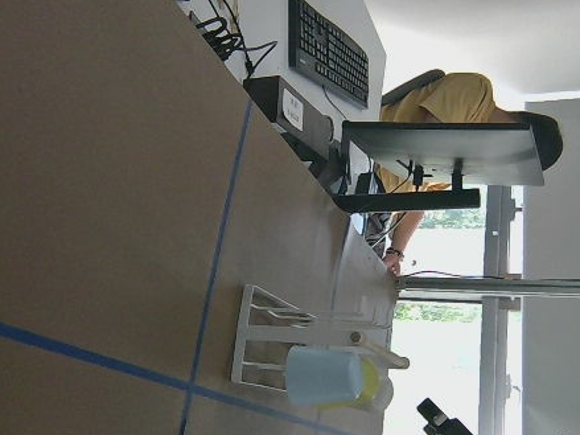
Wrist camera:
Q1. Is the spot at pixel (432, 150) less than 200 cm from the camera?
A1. Yes.

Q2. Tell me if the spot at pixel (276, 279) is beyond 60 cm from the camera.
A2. Yes.

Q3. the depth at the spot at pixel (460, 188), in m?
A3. 1.259

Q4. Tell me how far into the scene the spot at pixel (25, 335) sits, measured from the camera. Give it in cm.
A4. 51.2

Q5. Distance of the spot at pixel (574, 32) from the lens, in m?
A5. 2.406

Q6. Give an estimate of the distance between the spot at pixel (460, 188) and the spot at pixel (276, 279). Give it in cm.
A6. 52.0

